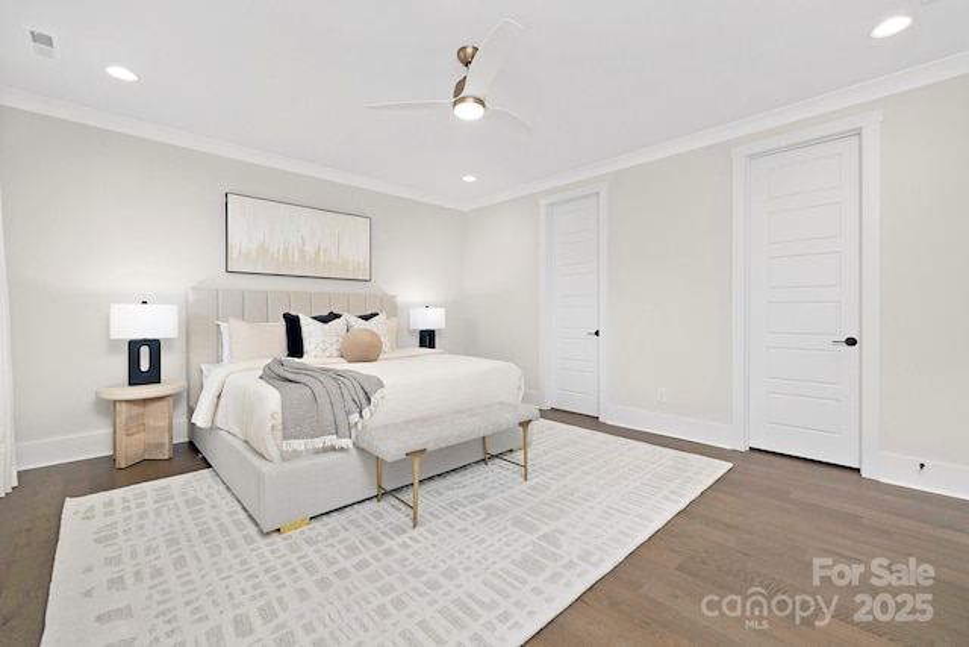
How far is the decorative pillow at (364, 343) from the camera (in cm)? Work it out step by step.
Opposite edges: (340, 345), (383, 345)
True span ≈ 35.0 cm
Span in pixels = 383 - 340 = 43 px
Focal length ≈ 420 px
Distance = focal length · true span / span in pixels = 420 · 35.0 / 43 = 341.9 cm
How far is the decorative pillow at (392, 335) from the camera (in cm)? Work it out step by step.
Opposite edges: (391, 316), (393, 349)
True span ≈ 35.2 cm
Span in pixels = √((393 - 391)² + (349 - 316)²) = 33 px
Distance = focal length · true span / span in pixels = 420 · 35.2 / 33 = 448.0 cm
